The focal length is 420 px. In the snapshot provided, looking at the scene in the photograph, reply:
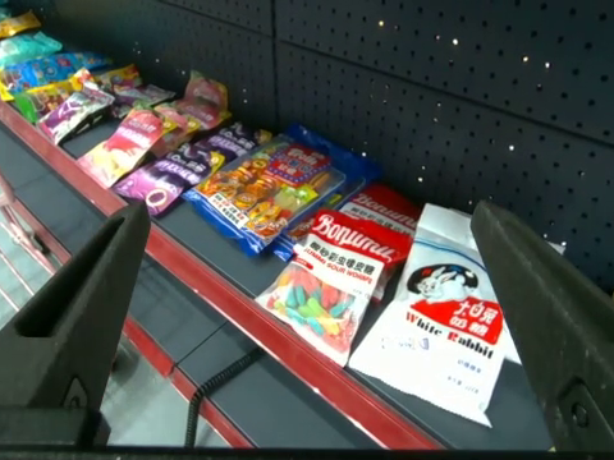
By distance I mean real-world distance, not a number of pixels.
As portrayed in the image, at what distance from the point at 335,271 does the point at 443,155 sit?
0.741ft

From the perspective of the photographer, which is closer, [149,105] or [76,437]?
[76,437]

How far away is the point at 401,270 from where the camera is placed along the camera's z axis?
497 millimetres

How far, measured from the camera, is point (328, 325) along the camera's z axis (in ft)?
1.52

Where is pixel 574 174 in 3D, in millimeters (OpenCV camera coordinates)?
(296, -62, 488)

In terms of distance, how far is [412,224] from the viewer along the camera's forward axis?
576 millimetres

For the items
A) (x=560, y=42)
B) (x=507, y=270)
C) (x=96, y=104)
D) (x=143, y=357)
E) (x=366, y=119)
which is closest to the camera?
(x=507, y=270)

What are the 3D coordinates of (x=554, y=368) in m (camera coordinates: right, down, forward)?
(0.052, 0.029, 0.092)

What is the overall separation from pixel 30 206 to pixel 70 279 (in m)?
1.28

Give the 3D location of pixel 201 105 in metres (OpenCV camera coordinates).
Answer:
(-0.205, -0.243, 0.811)

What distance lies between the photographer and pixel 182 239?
0.56m

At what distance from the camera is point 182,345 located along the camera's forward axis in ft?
2.96

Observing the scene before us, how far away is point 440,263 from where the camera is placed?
48.1 centimetres

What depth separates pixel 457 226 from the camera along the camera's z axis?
50.6 centimetres

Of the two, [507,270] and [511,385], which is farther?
[511,385]

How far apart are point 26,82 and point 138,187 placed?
47.6 cm

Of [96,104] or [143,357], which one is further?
[143,357]

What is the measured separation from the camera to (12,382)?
0.07m

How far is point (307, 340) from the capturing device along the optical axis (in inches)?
18.26

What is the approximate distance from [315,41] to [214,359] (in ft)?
2.12

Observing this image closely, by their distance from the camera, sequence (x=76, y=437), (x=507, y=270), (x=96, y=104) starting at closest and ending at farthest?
1. (x=76, y=437)
2. (x=507, y=270)
3. (x=96, y=104)

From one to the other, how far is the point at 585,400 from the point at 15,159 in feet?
5.14

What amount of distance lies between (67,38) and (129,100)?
462mm
